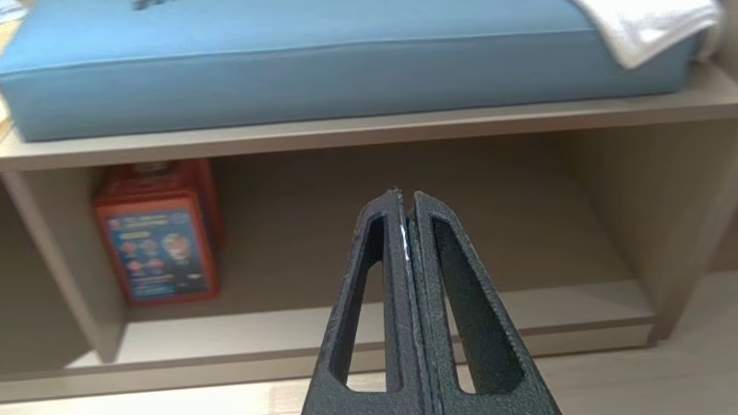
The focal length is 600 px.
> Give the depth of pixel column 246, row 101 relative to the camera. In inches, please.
About 23.9 inches from the camera.
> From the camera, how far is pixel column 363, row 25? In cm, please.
It's 59.9 centimetres away.
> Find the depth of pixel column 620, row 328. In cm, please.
Roughly 88.1 centimetres from the viewpoint.
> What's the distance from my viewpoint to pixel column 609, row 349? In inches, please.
Maybe 36.0 inches.
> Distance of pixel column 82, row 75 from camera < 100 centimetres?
yes
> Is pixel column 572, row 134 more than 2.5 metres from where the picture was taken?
no
